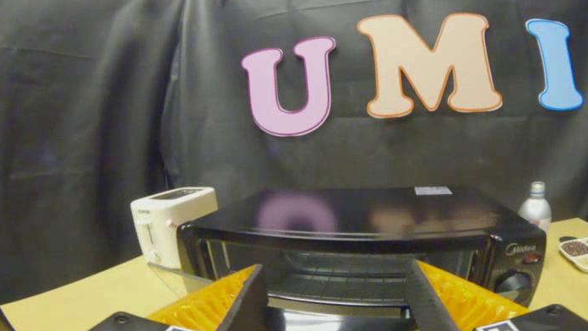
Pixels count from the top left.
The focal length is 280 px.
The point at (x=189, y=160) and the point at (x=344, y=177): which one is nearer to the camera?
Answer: the point at (x=344, y=177)
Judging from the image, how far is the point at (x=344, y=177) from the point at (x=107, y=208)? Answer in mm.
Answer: 777 millimetres
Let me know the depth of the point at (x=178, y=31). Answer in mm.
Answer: 933 millimetres
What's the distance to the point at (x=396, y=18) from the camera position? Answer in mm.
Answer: 579 millimetres
